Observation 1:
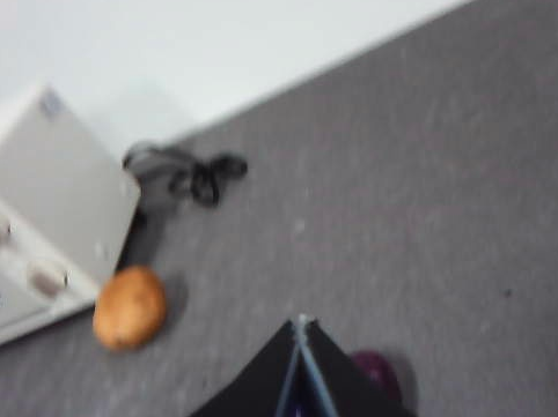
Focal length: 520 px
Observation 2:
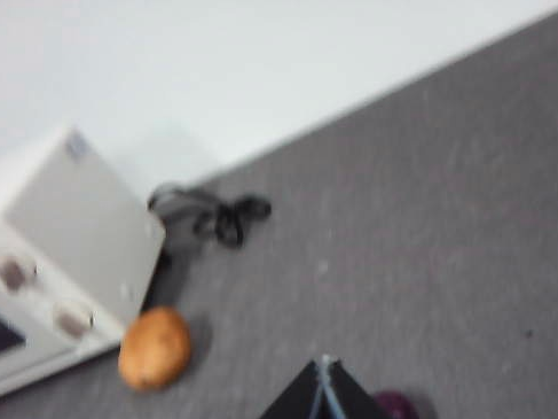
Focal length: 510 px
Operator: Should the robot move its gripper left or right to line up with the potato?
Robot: left
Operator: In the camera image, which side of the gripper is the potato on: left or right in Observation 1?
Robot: left
